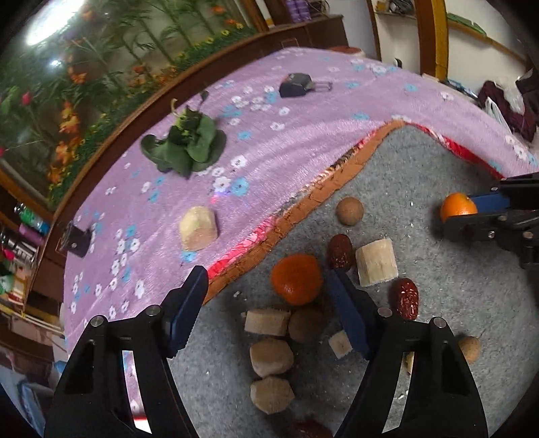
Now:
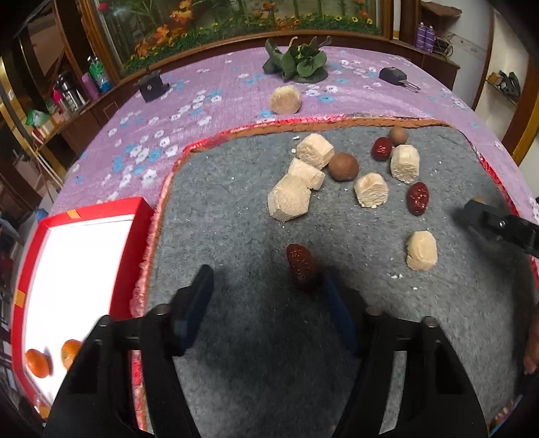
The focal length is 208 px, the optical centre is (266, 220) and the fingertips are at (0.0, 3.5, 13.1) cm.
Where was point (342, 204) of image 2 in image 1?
[324, 360]
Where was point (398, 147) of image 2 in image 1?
[362, 254]
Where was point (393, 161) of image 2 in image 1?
[362, 277]
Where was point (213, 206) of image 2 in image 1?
[211, 405]
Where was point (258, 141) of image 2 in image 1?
[202, 318]
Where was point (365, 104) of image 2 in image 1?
[285, 165]
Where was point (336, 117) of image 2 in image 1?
[265, 227]
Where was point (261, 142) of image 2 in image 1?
[205, 318]
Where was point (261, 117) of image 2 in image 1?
[188, 265]
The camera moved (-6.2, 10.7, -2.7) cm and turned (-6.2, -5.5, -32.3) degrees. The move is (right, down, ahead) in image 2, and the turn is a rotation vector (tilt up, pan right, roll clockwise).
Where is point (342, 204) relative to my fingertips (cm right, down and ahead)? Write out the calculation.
Match in image 1: (324, 360)
Lens distortion: too large to triangulate
Estimated depth: about 15.3 cm
Right of the camera: about 5.8 cm
Down from the camera: about -1.2 cm
Offset = (right, down, depth) - fingertips = (5.8, -1.2, 15.3) - (0.0, 3.5, 13.1) = (5.8, -4.7, 2.2) cm
If I closed now, would that point be between the fingertips? no
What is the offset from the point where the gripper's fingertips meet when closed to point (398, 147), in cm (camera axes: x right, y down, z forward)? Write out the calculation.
Match in image 1: (362, 254)
Lens distortion: too large to triangulate
Estimated depth: about 15.0 cm
Right of the camera: about 11.7 cm
Down from the camera: about -6.5 cm
Offset = (right, down, depth) - fingertips = (11.7, -6.5, 15.0) - (0.0, 3.5, 13.1) = (11.7, -10.0, 1.9) cm
If I closed now, would that point be between the fingertips? no
